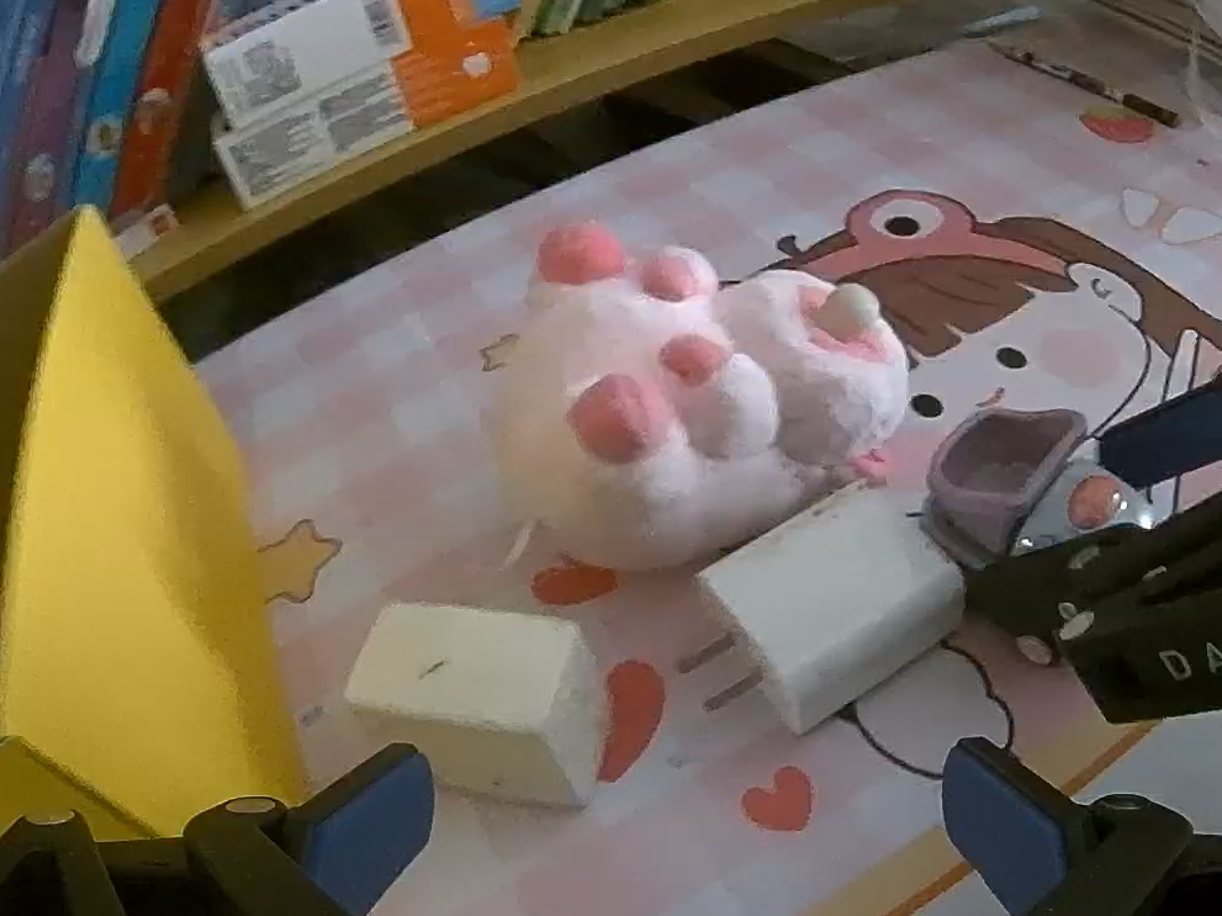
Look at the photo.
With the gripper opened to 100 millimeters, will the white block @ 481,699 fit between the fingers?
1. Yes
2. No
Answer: 1
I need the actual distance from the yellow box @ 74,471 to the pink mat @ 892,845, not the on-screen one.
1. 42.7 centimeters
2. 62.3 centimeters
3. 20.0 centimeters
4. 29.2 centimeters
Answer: 3
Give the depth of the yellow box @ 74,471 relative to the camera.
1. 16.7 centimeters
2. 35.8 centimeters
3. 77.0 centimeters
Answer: 1
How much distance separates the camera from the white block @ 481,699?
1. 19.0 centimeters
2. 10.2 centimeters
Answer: 1
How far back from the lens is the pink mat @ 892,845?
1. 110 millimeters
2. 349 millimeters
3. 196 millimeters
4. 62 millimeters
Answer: 3
